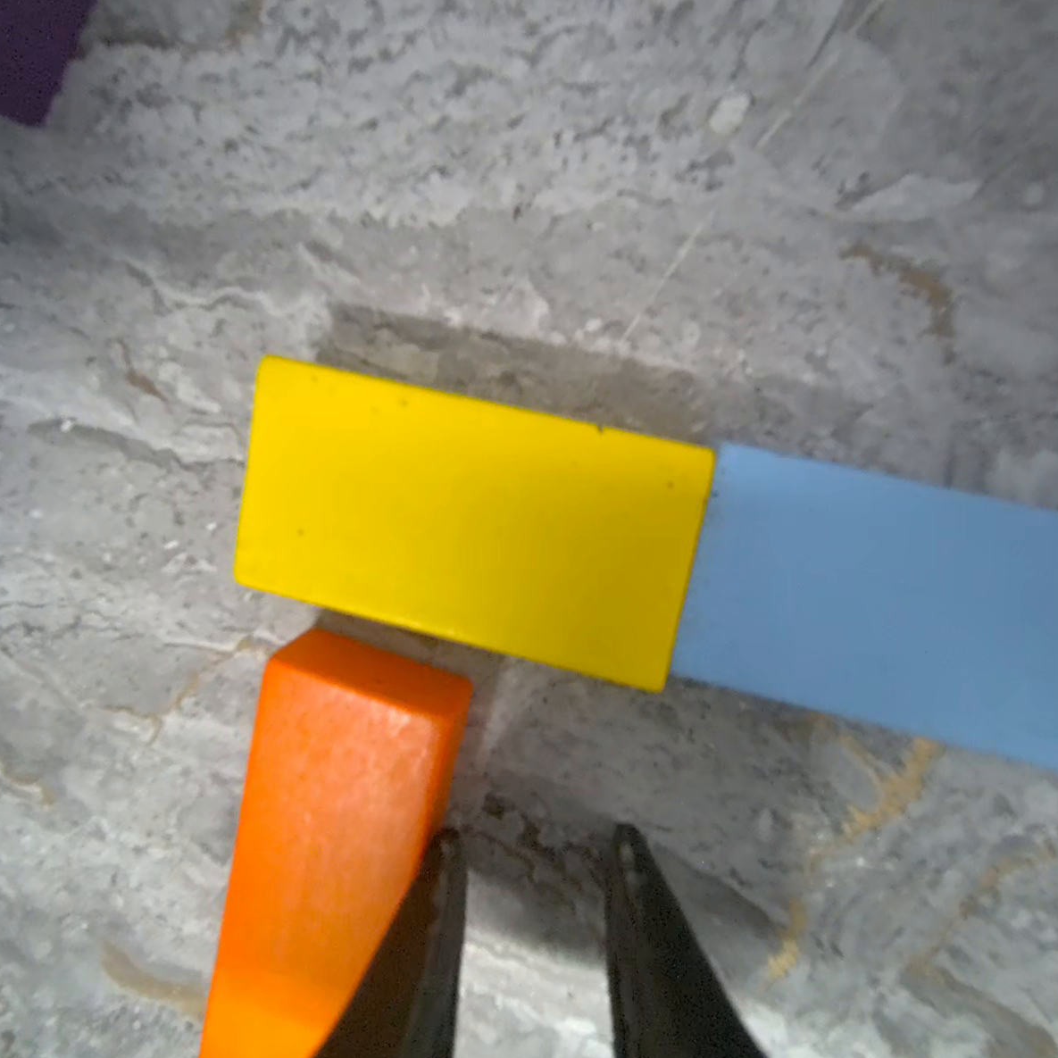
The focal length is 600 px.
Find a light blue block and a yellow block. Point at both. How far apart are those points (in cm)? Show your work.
Light blue block: pixel (954, 619), depth: about 6.8 cm
Yellow block: pixel (471, 525), depth: about 7.4 cm
Difference across the image: about 5.7 cm
Depth difference = 7.4 - 6.8 = 0.6 cm
Distance = sqrt(difference across the image^2 + depth difference^2) = sqrt(5.7^2 + 0.6^2) = 5.7 cm
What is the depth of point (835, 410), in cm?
8.3
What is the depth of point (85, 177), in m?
0.092
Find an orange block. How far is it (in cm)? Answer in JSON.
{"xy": [331, 831], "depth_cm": 8.5}
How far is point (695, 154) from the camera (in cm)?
8.1
